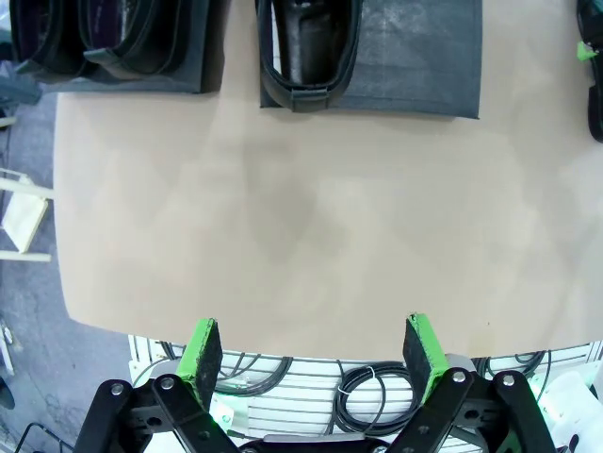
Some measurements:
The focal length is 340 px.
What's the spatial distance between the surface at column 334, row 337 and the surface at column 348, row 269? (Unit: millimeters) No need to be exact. around 88 millimetres
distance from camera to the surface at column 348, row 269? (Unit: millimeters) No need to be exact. around 384 millimetres
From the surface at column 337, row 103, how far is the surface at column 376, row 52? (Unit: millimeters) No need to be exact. around 60 millimetres
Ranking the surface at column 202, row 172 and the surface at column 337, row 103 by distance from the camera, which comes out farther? the surface at column 202, row 172
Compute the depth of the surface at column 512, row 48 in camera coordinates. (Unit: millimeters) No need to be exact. around 325 millimetres
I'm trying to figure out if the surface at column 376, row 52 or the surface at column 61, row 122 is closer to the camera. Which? the surface at column 376, row 52
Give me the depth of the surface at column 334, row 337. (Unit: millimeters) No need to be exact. around 399 millimetres
